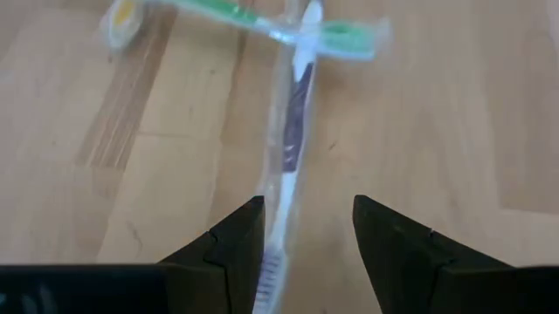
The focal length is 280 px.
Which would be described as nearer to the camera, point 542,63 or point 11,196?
point 11,196

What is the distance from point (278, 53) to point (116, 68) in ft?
0.307

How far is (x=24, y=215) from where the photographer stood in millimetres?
130

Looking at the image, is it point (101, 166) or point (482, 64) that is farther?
point (482, 64)

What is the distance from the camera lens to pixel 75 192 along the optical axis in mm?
134

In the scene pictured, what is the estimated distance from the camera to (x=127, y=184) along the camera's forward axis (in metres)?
0.136

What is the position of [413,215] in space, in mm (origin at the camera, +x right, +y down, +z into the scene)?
(62, 26, 131)

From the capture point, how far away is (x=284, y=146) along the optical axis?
143mm

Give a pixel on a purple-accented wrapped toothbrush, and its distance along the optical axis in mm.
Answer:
(293, 131), 143 mm

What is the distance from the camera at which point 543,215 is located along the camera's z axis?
0.131m

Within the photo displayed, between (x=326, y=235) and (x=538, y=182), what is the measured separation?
0.358ft

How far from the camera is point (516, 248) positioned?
12.6 cm

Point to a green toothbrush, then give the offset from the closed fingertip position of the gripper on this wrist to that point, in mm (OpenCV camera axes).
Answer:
[261, 24], offset (-22, -90, 41)

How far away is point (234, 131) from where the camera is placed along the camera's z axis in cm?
14.7

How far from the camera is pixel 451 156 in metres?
0.142

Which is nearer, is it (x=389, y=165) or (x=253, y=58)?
(x=389, y=165)

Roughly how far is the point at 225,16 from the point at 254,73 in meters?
0.033

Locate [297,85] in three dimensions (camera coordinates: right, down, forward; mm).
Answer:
(8, -39, 149)

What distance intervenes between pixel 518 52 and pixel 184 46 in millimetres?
199
